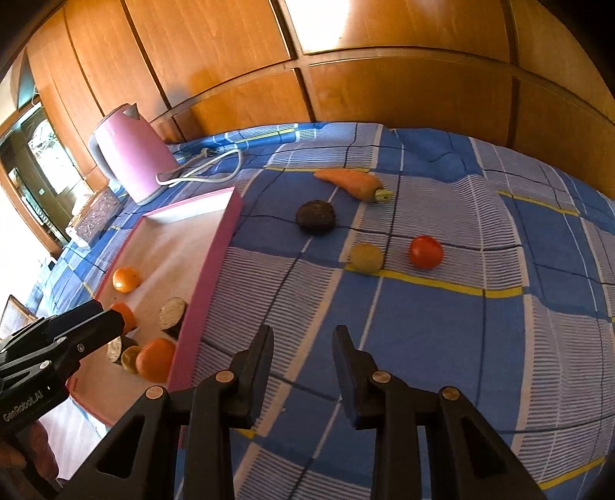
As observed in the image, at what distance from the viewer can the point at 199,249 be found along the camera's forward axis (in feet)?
0.86

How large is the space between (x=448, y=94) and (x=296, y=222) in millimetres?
343

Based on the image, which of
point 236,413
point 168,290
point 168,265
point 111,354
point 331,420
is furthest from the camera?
point 168,265

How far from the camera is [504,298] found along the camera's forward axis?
137mm

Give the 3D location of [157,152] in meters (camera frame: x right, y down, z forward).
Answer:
(-0.319, -0.255, 0.404)

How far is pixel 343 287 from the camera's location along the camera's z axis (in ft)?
0.63

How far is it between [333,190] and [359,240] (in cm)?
9.1

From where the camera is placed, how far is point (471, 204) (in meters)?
0.20

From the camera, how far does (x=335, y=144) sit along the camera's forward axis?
1.110ft

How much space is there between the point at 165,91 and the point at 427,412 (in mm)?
728

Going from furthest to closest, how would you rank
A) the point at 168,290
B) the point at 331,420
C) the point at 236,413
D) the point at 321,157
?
the point at 321,157
the point at 168,290
the point at 331,420
the point at 236,413

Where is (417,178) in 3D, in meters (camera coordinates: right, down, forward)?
(0.142, -0.111, 0.251)

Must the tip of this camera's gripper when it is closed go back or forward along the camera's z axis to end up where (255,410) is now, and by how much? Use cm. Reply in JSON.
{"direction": "back", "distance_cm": 6.1}

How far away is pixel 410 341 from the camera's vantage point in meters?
0.15

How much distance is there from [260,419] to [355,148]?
13.36 inches

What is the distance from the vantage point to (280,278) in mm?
208

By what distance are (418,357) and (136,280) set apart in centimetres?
31.0

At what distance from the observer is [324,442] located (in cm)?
11.8

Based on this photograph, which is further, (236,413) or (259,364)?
(259,364)

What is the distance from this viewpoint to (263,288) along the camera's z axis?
0.21 m

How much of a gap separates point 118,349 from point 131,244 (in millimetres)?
190

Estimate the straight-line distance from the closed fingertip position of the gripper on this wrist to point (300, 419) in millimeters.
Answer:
61

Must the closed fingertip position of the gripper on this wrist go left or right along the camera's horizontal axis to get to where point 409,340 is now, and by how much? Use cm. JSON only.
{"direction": "right", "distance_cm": 7.4}

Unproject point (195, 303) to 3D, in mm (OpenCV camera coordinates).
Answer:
(-89, 30, 182)

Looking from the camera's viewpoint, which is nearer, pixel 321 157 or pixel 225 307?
pixel 225 307

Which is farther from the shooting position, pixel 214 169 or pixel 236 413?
pixel 214 169

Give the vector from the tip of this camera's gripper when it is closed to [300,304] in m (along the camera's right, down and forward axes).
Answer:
(-0.003, -0.008, 0.060)
